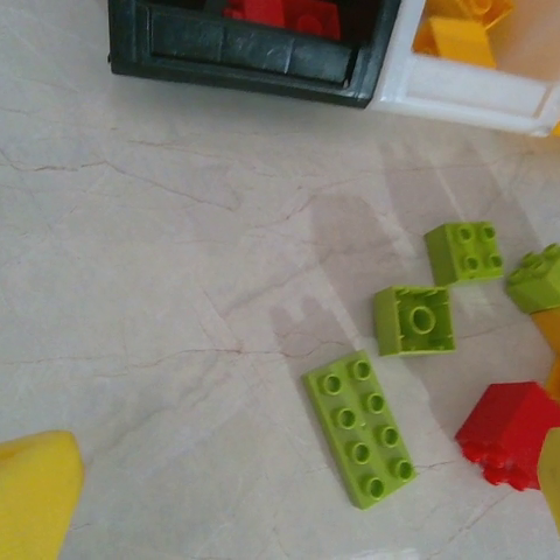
Is the long flat green plate @ (359, 426) to the gripper's left or to its right?
(a) right
(b) left
Answer: (a) right
is the red brick @ (511, 433) on the gripper's right side
(a) Yes
(b) No
Answer: (a) Yes
How much approach distance remains between the fingertips and the long flat green plate @ (359, 426)?
(a) 0.14 metres
(b) 0.09 metres
Answer: (b) 0.09 metres
If we only count the gripper's forward direction, how far is the red brick @ (511, 433) from the fingertips?
(a) 0.63 metres
(b) 0.33 metres
(c) 0.09 metres
(d) 0.17 metres
Answer: (c) 0.09 metres
